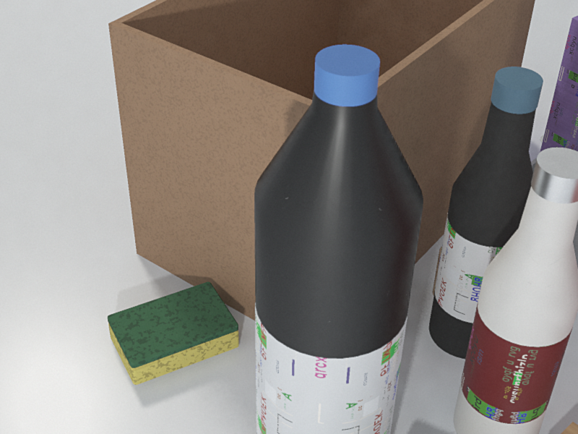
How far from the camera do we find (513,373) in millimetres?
550

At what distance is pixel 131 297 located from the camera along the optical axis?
72.3cm

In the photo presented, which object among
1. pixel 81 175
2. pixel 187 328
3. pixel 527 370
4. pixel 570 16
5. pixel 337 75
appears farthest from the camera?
pixel 570 16

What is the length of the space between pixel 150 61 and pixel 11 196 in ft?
0.913

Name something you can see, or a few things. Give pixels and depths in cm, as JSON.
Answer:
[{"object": "bottle", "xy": [524, 309], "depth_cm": 51.9}]

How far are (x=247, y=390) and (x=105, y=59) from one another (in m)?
0.530

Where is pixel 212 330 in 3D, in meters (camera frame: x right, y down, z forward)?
(-0.058, 0.086, 0.661)

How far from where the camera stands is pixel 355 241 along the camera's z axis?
1.380 ft

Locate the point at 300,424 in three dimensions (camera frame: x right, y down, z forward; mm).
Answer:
(7, 121, 511)

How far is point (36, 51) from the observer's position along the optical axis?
3.427ft

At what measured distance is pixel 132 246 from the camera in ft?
2.538

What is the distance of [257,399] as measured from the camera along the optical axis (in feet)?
1.781

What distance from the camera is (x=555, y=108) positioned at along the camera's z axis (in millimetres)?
809

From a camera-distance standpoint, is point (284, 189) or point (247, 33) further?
point (247, 33)

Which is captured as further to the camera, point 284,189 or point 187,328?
point 187,328

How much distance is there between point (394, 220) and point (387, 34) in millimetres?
461

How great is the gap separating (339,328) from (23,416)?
290 mm

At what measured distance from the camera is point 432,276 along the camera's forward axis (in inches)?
29.51
